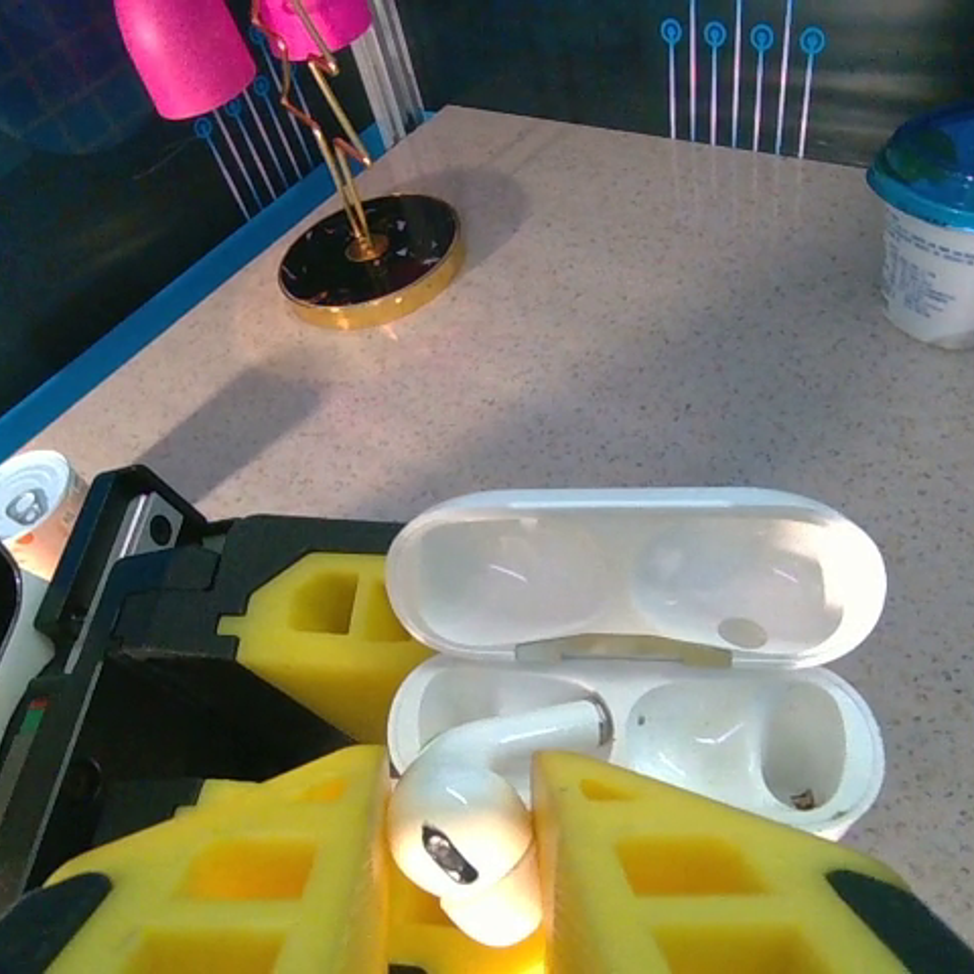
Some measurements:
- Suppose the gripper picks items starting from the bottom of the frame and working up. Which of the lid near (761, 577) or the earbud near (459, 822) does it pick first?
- the earbud
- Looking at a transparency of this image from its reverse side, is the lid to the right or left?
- left
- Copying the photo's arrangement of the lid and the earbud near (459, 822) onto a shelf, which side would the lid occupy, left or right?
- right
